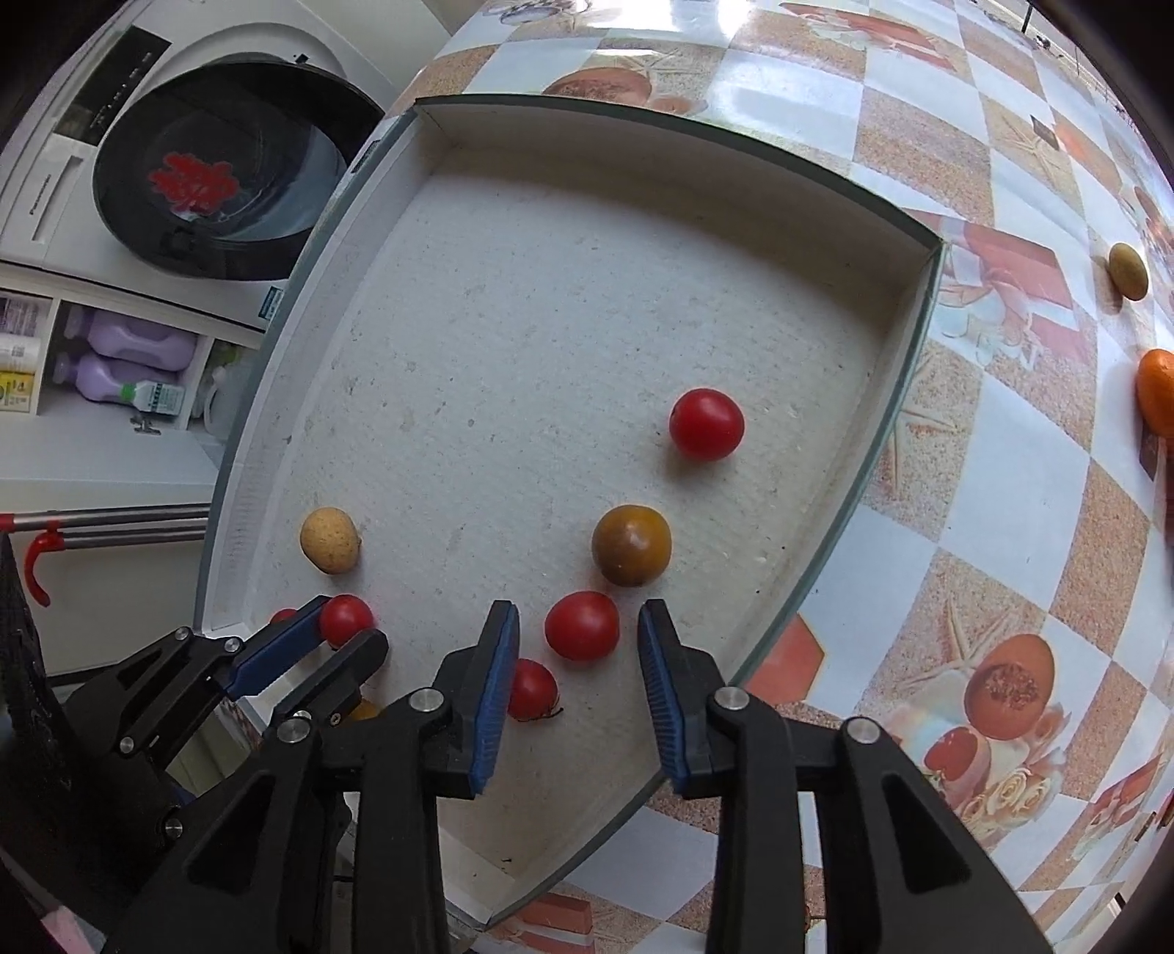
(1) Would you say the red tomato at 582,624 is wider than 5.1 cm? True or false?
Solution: False.
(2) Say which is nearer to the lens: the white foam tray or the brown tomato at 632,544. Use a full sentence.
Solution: Between the white foam tray and the brown tomato at 632,544, the one closer to the camera is the brown tomato.
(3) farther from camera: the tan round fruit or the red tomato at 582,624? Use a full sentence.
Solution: Looking at the tan round fruit and the red tomato at 582,624, the one further back is the tan round fruit.
